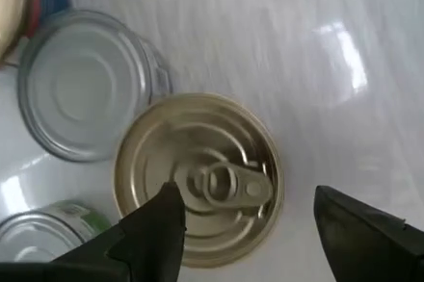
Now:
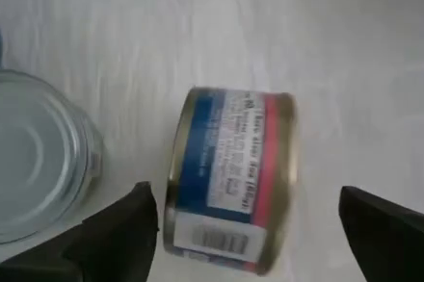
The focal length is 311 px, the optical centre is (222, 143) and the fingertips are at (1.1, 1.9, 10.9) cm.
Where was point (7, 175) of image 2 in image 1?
[92, 106]
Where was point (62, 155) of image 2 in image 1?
[131, 87]
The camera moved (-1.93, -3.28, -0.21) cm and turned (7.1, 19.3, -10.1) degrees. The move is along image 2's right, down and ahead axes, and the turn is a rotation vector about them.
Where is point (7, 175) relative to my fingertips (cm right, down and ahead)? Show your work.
Same point in image 1: (92, 106)
Lens distortion: small
Without the rotation = (92, 106) rotated by (-7.1, -19.3, 10.1) degrees = (-46, 103)
Shift in y = 103 - 175 = -72 px
Pixels from centre = 103 - 143 = -40 px
Depth = (focal length · move down - pixels from centre · move ahead) / shift = (311 · (-3.28) - (-40) · (-0.21)) / (-72) = (-1020.08 - 8.4) / (-72) = -1028.48 / (-72) = 14.3 cm
Right of the camera ≈ -10.1 cm
Down from the camera ≈ 1.5 cm
Offset = (right, down, depth) - fingertips = (-10.1, 1.5, 14.3) - (1.1, 1.9, 10.9) = (-11.2, -0.4, 3.4) cm
If I closed now, would that point be between the fingertips? no
